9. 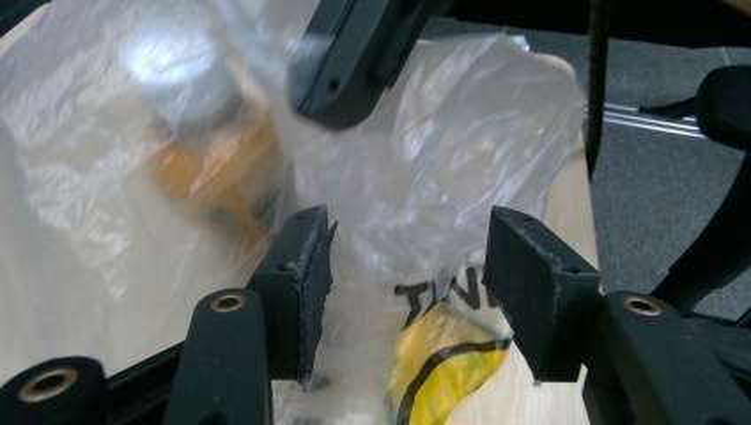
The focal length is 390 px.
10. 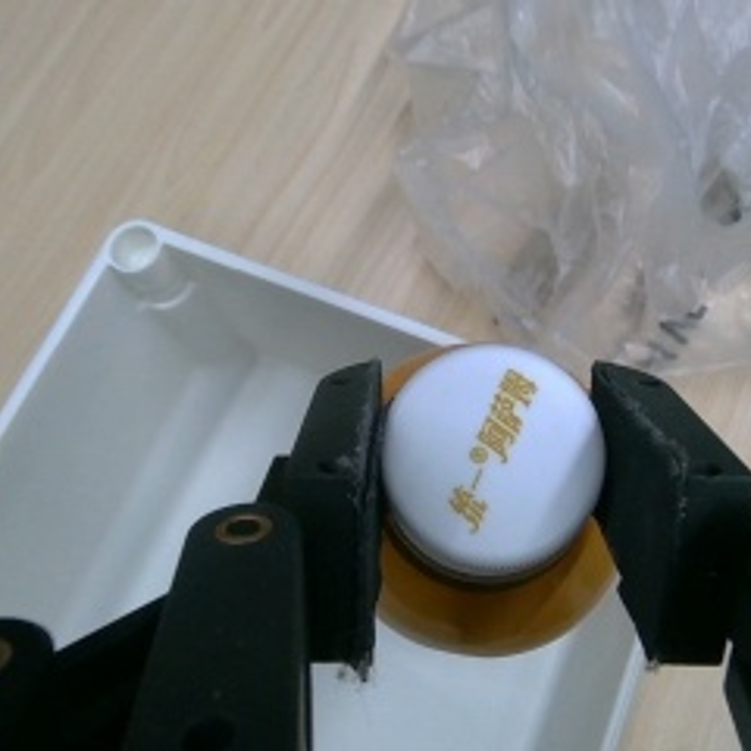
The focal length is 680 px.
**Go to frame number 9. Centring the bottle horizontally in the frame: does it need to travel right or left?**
right

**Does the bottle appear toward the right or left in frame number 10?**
right

